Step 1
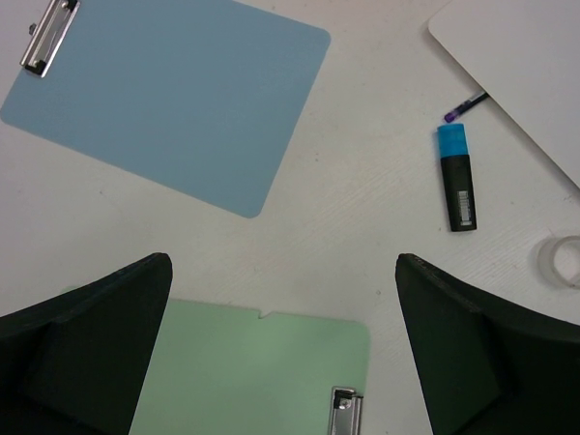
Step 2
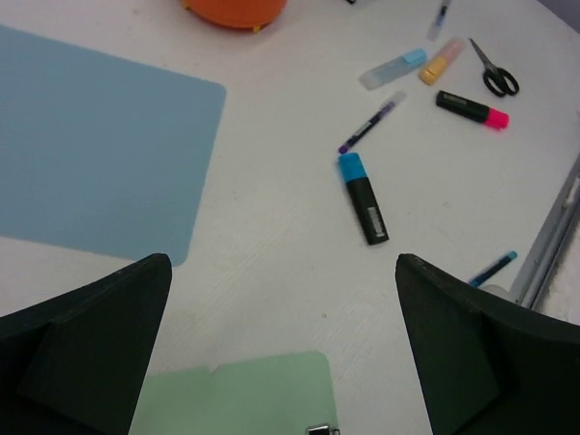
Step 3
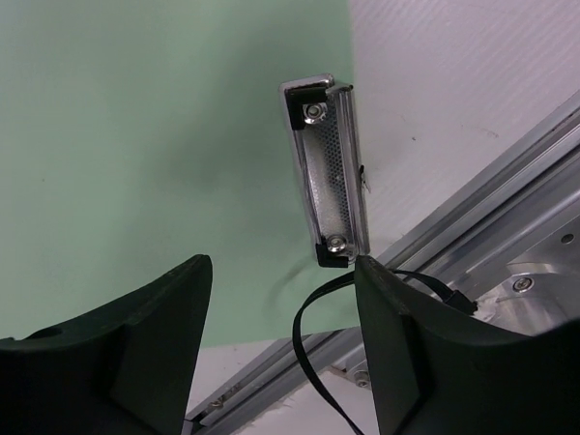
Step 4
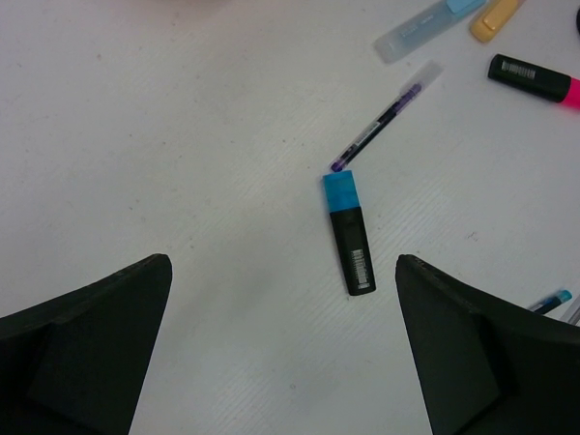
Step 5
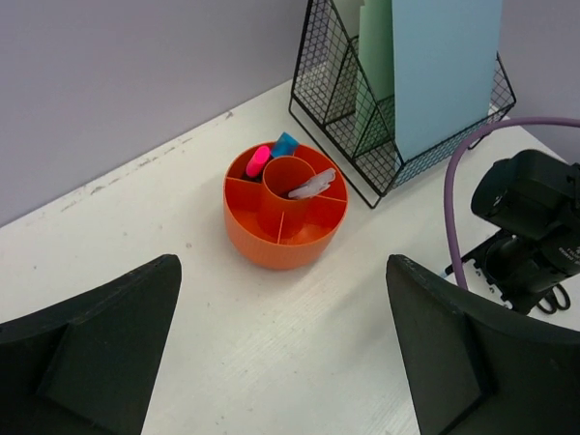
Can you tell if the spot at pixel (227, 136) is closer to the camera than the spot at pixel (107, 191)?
no
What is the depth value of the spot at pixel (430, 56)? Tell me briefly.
Depth: 471mm.
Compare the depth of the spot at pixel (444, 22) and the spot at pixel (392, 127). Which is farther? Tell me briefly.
Looks like the spot at pixel (392, 127).
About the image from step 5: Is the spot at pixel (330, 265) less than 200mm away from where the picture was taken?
no
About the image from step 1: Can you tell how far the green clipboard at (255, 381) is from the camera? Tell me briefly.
Around 354mm.
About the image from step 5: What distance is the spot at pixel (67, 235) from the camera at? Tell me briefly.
It's 476mm away.
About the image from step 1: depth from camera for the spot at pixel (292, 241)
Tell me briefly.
Roughly 371mm from the viewpoint.
